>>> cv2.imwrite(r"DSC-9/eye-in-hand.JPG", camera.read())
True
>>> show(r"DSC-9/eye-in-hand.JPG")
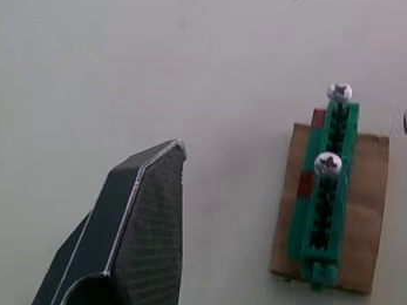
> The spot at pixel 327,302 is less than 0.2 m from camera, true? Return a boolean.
true
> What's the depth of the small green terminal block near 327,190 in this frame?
0.113 m
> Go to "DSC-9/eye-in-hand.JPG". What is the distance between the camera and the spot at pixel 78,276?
0.066 m
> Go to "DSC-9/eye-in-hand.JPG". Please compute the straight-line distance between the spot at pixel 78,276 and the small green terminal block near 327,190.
0.068 m
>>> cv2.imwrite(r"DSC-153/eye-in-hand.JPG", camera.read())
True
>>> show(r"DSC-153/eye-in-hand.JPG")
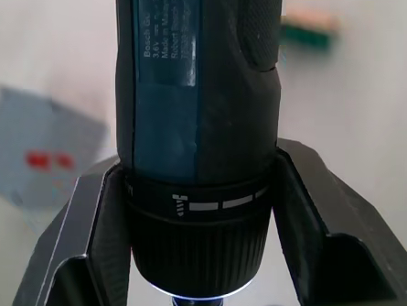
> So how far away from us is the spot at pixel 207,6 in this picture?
0.062 m
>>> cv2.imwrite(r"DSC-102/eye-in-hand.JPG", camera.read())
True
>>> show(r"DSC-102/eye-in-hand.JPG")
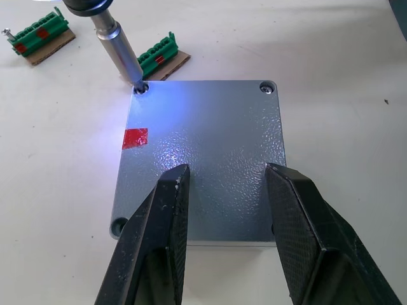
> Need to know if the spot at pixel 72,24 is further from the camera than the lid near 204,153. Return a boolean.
true
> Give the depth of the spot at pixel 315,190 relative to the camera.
0.071 m
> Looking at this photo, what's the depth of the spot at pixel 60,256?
0.133 m
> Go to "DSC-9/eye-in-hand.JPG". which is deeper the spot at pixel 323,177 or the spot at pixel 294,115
the spot at pixel 294,115
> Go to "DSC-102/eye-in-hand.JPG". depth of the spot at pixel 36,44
0.192 m
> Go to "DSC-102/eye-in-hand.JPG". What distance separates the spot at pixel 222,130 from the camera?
0.113 m
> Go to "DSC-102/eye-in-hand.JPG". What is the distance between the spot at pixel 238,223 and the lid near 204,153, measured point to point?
0.033 m
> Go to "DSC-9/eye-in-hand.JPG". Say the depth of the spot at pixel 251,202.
0.135 m
